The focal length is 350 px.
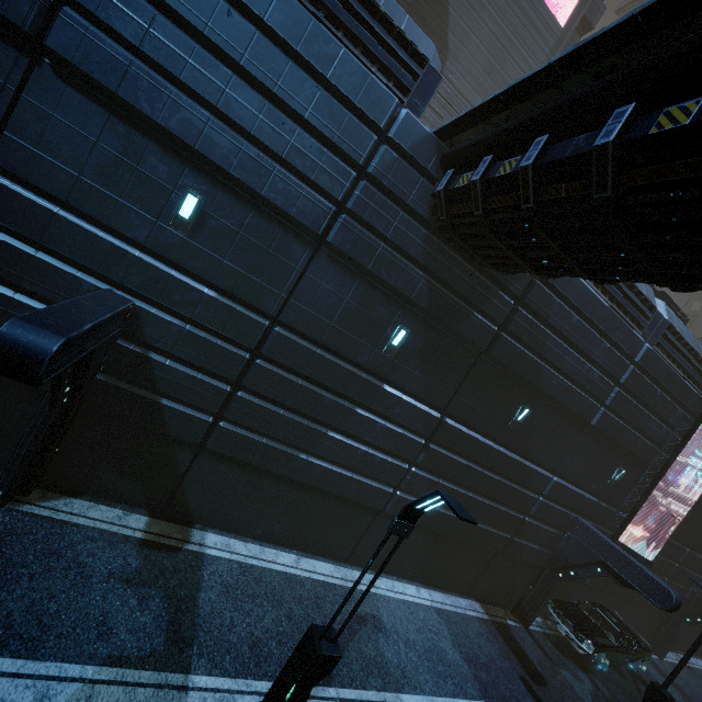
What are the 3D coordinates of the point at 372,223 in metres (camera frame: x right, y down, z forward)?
(0.53, -3.15, 8.65)

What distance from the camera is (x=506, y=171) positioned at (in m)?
6.36

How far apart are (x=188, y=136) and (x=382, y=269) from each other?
5.05 m

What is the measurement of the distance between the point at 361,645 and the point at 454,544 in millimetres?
5313

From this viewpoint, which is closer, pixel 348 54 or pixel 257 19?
pixel 257 19

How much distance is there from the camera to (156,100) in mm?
6766

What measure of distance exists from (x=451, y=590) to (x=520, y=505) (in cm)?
440

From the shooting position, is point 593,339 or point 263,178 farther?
point 593,339

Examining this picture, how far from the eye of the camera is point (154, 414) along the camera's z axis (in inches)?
328

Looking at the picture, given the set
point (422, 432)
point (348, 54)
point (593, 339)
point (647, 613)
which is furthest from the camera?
point (647, 613)

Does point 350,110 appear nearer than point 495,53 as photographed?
Yes

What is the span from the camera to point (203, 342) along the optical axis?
8.22 meters

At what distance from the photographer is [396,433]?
10578mm

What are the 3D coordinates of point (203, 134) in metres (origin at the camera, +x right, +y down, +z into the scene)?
(-3.00, -4.40, 7.14)

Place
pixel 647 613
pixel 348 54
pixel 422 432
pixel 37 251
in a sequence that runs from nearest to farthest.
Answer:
pixel 37 251
pixel 348 54
pixel 422 432
pixel 647 613

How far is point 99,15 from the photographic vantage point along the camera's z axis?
245 inches

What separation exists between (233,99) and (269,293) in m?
4.00

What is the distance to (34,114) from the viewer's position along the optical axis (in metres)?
6.46

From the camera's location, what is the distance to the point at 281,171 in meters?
7.74

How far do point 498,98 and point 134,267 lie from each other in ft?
26.3

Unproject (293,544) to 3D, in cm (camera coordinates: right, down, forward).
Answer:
(-177, 596, 1081)

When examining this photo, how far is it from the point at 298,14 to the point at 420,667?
15.8 m

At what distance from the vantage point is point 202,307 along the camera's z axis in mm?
8008
